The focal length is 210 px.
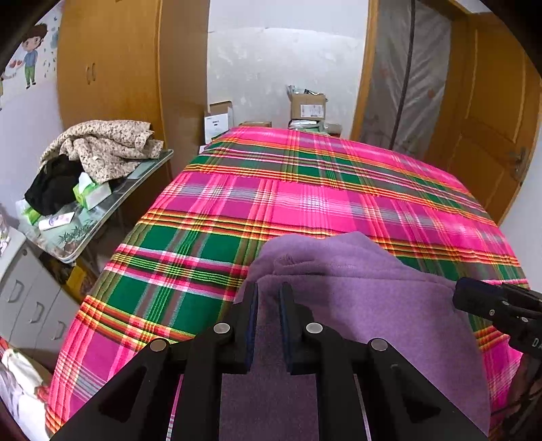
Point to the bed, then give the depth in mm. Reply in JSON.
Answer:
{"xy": [304, 190], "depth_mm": 302}

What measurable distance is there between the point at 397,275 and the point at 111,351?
24.8cm

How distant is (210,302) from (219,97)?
136.5cm

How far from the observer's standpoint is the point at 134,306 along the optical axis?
15.4 cm

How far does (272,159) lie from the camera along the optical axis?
1.238 ft

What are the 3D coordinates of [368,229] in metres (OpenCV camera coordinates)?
(0.127, -0.005, 0.249)

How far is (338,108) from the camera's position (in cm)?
108.9

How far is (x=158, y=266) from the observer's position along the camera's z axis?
0.190 m

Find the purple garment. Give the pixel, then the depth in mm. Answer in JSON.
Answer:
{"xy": [366, 291], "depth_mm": 132}

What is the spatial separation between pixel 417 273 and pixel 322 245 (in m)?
0.092

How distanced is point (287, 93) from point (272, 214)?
116.7cm

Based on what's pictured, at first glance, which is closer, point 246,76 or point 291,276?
point 291,276

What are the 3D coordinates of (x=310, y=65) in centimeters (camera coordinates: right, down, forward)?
(23.8, -99.2, 92.7)

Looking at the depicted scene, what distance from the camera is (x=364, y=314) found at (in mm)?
122

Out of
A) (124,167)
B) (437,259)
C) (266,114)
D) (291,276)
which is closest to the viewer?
(291,276)

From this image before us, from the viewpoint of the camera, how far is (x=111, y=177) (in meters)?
0.473

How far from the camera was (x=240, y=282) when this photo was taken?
7.31 inches

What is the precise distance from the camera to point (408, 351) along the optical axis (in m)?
0.101

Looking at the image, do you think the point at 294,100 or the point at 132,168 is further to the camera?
the point at 294,100
